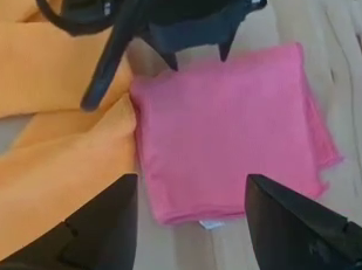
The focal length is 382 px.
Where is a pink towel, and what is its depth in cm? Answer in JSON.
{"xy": [225, 132], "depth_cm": 36.3}
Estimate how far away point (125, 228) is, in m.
0.084
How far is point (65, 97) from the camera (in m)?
0.362
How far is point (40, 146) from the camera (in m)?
0.355
